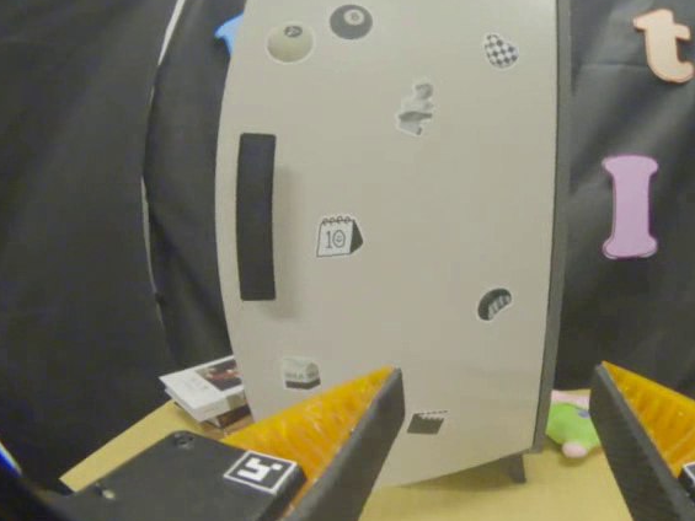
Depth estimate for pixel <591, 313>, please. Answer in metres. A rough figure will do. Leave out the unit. 0.86
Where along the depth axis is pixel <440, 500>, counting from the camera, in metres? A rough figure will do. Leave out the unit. 0.53
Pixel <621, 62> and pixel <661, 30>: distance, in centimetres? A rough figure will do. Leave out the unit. 21
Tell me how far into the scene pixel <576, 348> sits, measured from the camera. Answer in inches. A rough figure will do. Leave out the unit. 35
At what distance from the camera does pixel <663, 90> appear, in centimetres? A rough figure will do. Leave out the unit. 69
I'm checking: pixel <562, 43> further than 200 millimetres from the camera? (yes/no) Yes.
